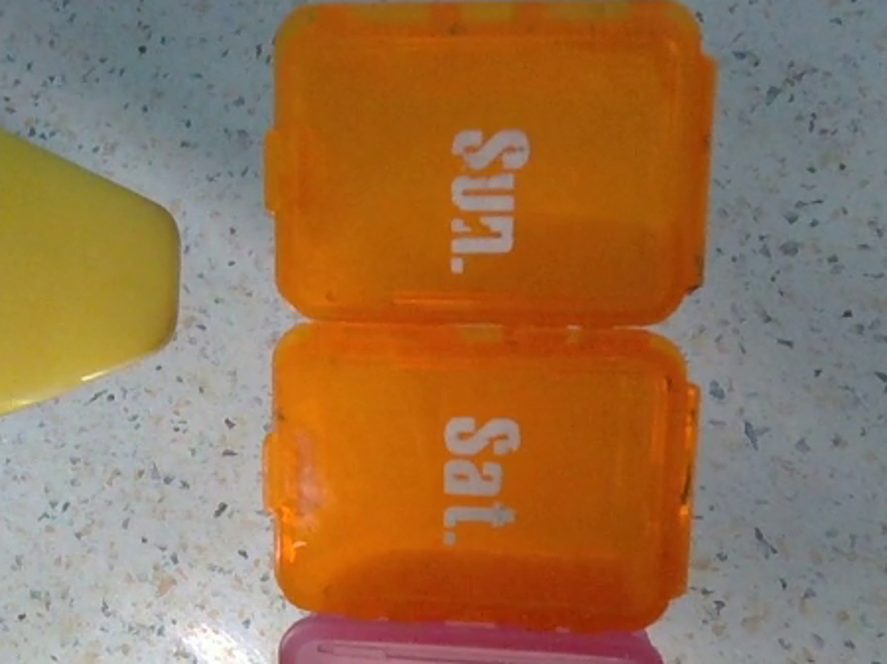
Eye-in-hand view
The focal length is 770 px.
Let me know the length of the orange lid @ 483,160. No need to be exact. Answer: about 4 cm
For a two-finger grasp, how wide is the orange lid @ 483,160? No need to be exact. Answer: about 3 cm
